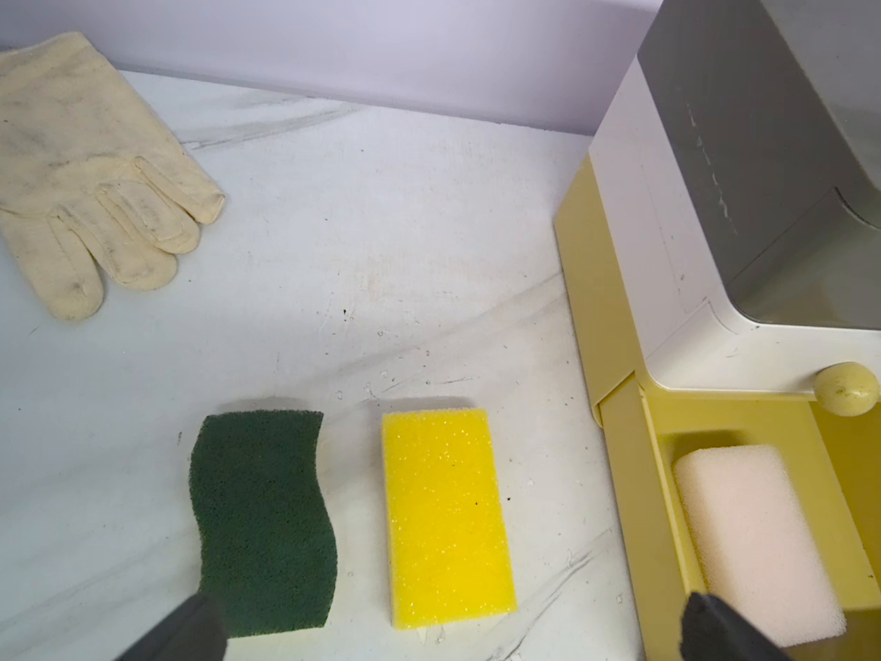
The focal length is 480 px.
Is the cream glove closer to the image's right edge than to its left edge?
No
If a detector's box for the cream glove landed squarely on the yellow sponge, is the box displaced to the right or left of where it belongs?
Right
